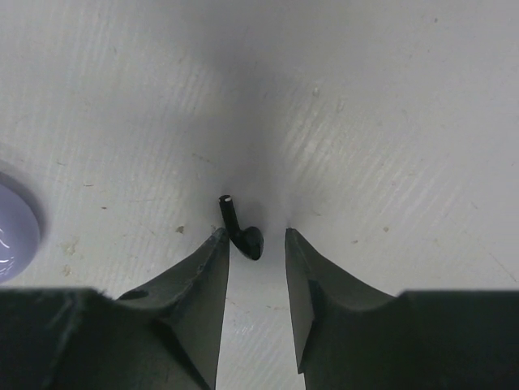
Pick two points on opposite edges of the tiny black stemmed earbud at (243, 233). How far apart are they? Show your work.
True size ≈ 3.2 cm
Edge pixels: (219, 205), (261, 254)
Size in pixels = √((261 − 219)² + (254 − 205)²) = 65 px
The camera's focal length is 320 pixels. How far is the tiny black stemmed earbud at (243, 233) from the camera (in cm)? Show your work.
Depth = focal length × true size ÷ size in pixels = 320 × 3.2 ÷ 65 = 15.8 cm
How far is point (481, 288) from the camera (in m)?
0.177
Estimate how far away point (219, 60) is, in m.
0.123
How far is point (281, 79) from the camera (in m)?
0.128
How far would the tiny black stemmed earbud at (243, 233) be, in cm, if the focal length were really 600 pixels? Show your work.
Depth = focal length × true size ÷ size in pixels = 600 × 3.2 ÷ 65 = 29.5 cm
